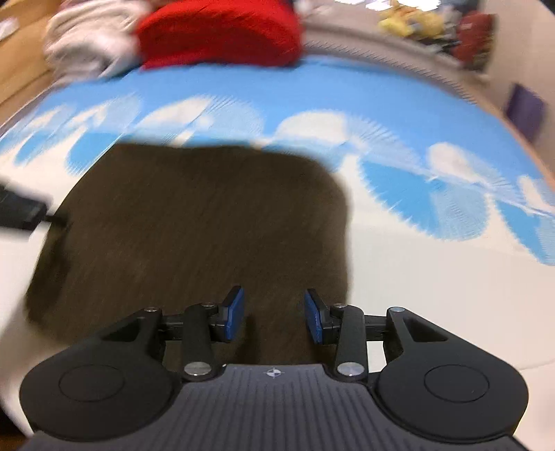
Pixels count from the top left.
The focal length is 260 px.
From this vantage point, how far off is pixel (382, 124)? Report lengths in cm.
51.1 centimetres.

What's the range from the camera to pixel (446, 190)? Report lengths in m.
0.386 metres.

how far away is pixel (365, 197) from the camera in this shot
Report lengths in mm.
360 millimetres.

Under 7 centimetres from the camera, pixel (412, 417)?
Yes.

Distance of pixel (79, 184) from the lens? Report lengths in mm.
248 millimetres.

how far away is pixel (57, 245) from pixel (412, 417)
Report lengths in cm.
31.3 centimetres.

